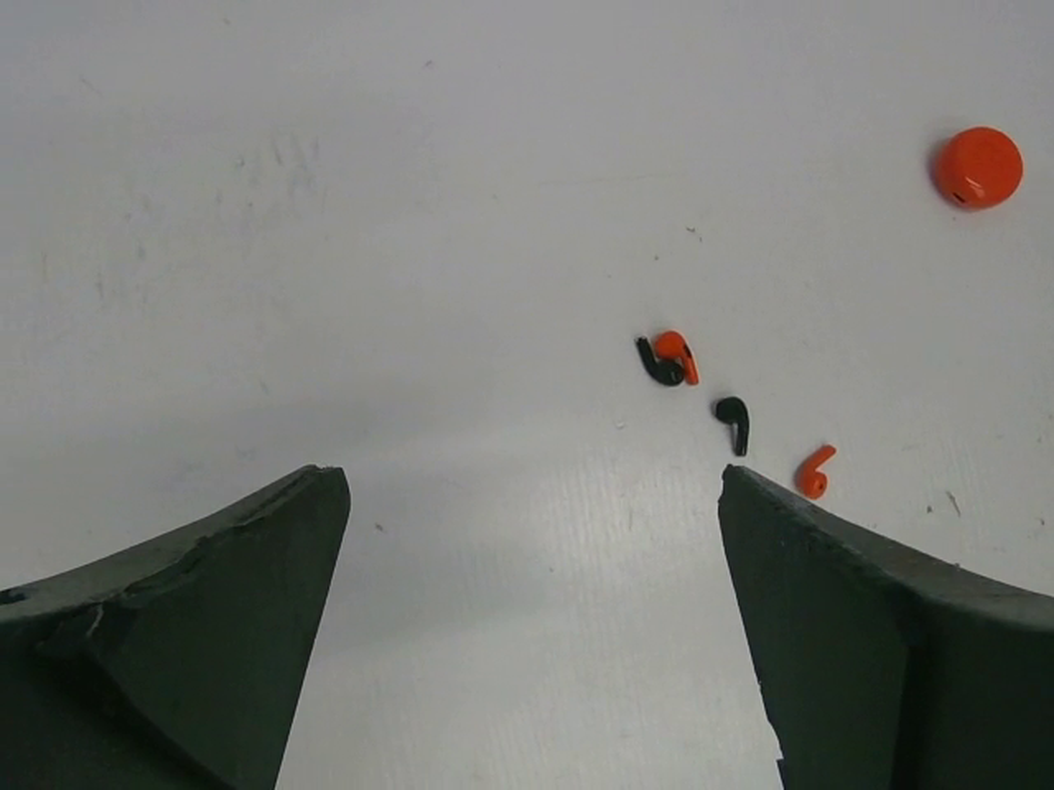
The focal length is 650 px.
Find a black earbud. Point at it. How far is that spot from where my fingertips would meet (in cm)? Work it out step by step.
Where the fingertips would meet: pixel (528, 479), depth ≈ 14.9 cm
Black earbud: pixel (667, 371), depth ≈ 34.7 cm
Forward = object depth − fingertip depth = 34.7 − 14.9 = 19.8 cm
Right of the fingertips ≈ 7.5 cm
Down from the fingertips ≈ -3.4 cm
Distance = √(forward² + right² + down²) = √(19.8² + 7.5² + (-3.4)²) = 21.4 cm
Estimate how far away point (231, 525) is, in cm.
10.3
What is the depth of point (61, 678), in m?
0.063
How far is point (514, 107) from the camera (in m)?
0.364
